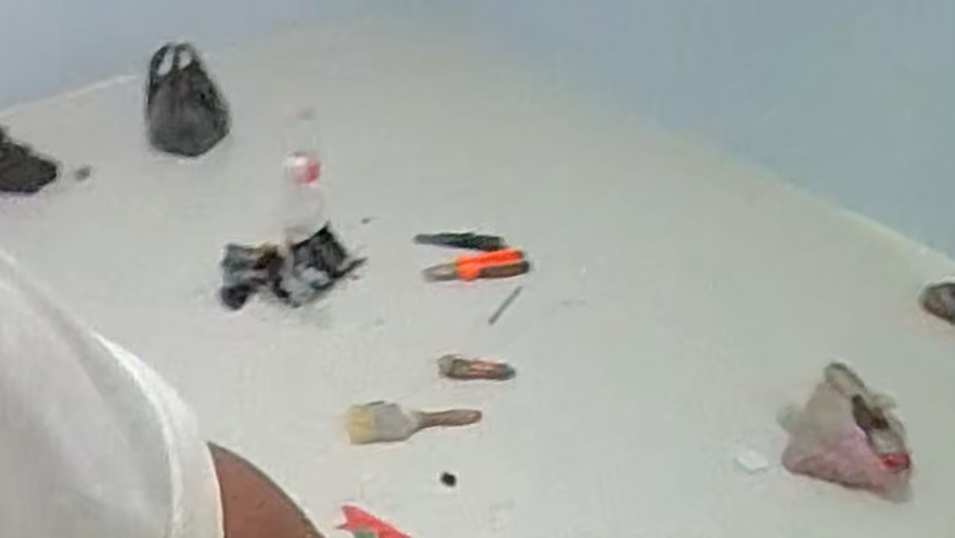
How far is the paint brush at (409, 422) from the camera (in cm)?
153.3
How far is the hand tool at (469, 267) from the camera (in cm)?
185.7
